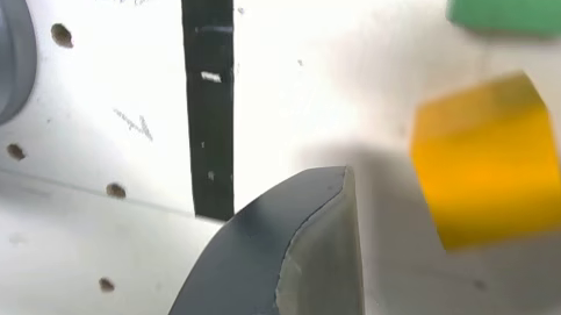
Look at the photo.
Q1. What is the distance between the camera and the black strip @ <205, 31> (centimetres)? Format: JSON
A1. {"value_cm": 16.8}

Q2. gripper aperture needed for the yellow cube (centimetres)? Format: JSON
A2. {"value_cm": 3.9}

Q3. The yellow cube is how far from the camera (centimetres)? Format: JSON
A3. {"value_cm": 13.1}

